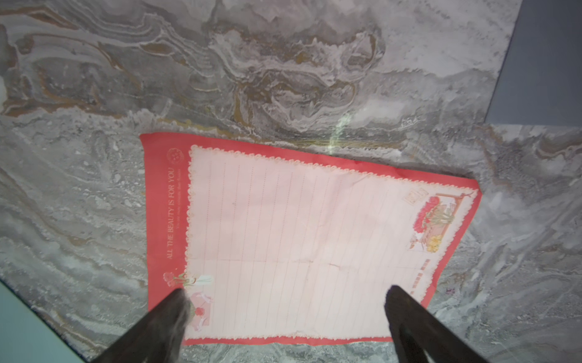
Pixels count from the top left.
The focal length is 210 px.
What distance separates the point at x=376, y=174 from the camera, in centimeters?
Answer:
15.3
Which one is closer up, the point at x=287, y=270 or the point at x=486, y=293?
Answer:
point at x=287, y=270
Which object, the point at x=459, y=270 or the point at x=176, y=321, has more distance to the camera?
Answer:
point at x=459, y=270
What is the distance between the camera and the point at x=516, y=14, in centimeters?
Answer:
13.3
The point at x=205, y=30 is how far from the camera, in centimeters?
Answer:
11.3
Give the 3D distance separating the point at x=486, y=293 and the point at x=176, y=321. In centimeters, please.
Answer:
28.5
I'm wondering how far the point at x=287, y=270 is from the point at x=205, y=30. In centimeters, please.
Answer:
16.5
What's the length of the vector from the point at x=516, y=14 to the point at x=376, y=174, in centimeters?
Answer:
12.5
